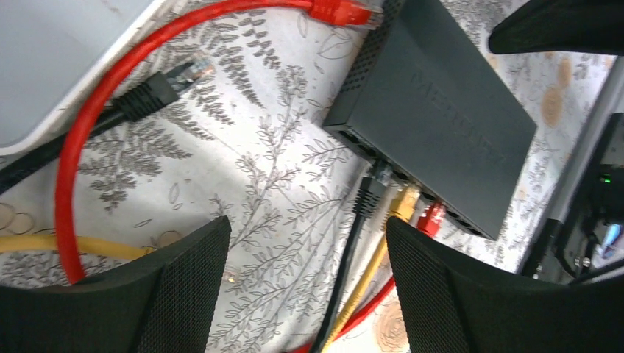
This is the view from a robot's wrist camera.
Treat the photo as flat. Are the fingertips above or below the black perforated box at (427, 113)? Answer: below
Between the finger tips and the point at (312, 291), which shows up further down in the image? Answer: the point at (312, 291)
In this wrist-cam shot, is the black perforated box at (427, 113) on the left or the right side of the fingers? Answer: right
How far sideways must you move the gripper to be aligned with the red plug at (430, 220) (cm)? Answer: right: 7.8 cm
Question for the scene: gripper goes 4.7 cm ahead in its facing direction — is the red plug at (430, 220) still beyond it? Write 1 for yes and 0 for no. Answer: 0
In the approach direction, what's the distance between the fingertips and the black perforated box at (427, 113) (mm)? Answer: 68 mm
